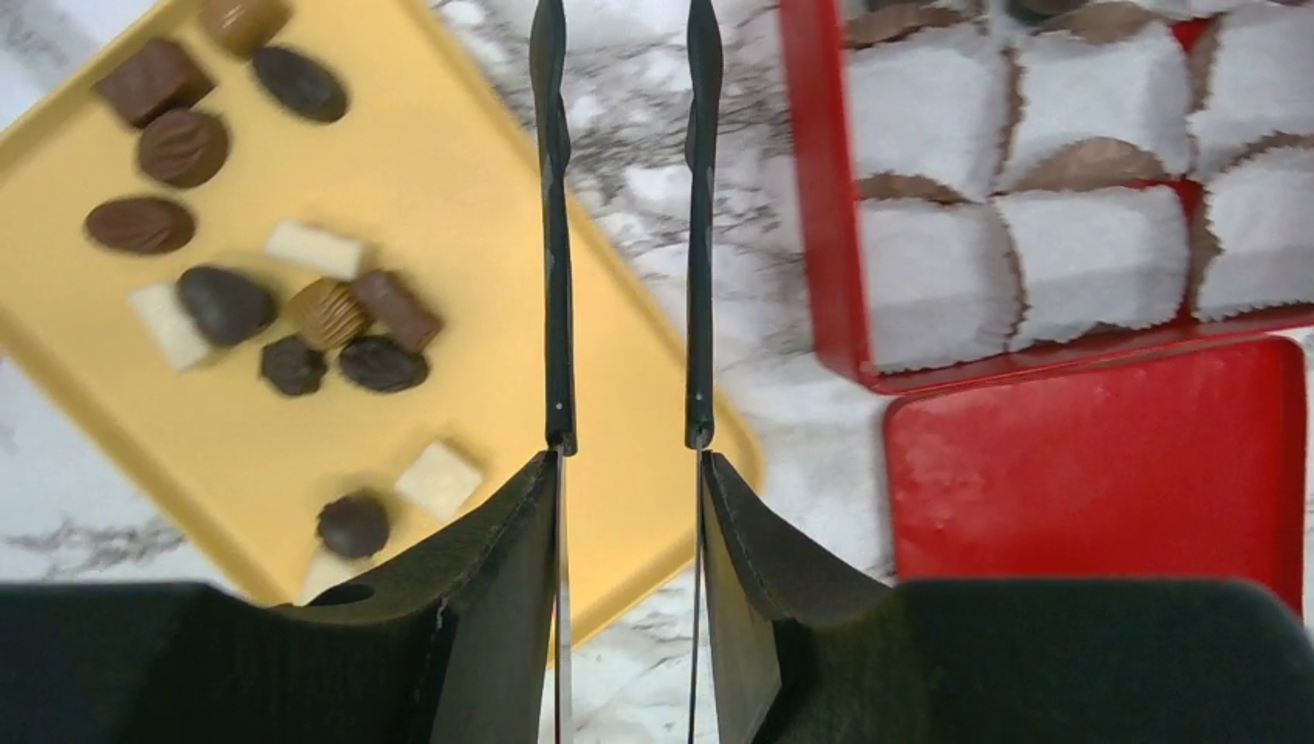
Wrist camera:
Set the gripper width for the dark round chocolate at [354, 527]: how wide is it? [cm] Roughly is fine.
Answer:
3 centimetres
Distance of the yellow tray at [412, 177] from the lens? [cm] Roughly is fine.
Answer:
28 centimetres
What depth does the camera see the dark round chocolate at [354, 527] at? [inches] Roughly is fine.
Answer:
11 inches
